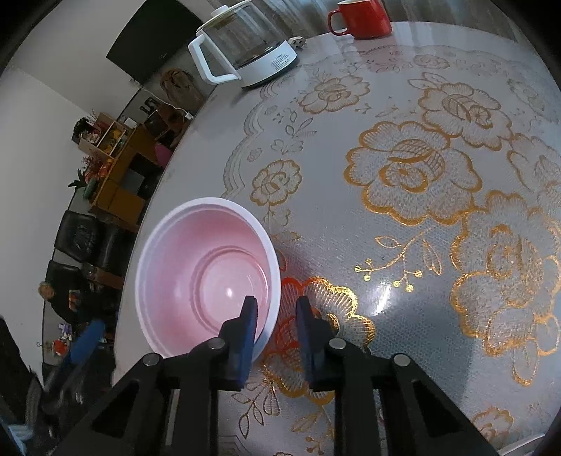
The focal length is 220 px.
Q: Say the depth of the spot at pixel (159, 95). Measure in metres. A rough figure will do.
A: ~1.58 m.
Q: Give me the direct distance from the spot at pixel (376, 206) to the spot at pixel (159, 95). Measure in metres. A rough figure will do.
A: ~2.44 m.
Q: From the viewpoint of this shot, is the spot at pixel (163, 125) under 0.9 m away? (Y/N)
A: N.
